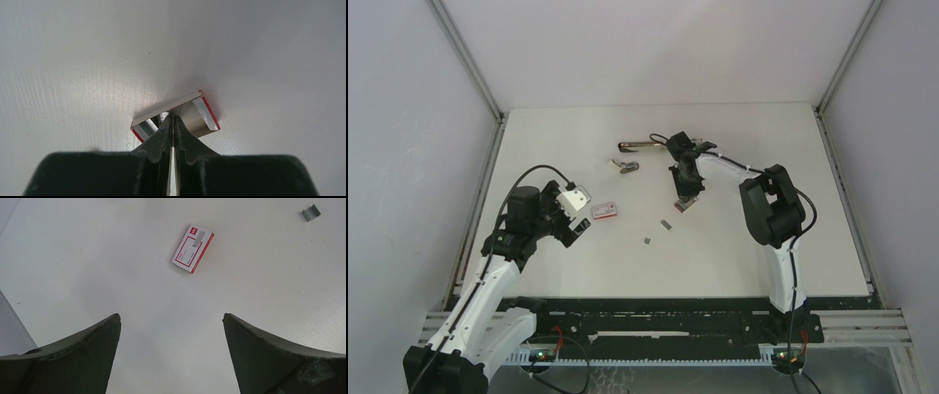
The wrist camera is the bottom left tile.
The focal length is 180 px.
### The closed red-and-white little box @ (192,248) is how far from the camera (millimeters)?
The depth is 277 millimeters.

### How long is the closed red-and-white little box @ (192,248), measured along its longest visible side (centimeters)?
Maybe 7.0 centimeters.

